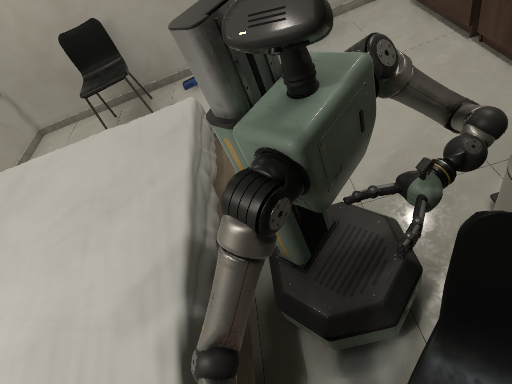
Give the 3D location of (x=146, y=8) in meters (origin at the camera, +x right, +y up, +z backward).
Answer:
(-0.971, 1.627, -2.826)

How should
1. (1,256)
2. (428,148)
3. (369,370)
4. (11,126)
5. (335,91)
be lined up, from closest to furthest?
(335,91), (369,370), (1,256), (428,148), (11,126)

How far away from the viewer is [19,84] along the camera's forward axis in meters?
3.174

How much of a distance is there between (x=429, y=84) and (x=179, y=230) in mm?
822

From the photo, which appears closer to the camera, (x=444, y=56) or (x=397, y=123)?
(x=397, y=123)

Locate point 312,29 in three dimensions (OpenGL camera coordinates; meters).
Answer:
(0.083, 0.239, -0.468)

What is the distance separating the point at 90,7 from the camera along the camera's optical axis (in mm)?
2774

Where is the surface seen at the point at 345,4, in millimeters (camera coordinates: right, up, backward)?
(834, 1748, -2972)

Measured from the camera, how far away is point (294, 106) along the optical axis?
0.620m

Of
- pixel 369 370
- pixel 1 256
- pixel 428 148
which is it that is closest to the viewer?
pixel 369 370

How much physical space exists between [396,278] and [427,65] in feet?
5.500

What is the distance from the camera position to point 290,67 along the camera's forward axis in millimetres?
587

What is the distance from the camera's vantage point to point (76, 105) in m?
3.395

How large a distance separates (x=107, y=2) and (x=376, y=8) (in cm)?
237.1

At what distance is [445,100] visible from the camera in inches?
32.99

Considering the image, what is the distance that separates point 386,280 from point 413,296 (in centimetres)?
16.3

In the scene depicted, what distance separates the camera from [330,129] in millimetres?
609

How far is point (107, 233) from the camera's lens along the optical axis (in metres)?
1.142

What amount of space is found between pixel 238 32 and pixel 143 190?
2.803 feet

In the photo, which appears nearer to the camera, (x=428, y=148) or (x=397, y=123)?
(x=428, y=148)

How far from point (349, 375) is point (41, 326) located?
1.018 m

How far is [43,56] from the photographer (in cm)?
301.4

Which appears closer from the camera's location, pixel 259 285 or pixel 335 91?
pixel 335 91
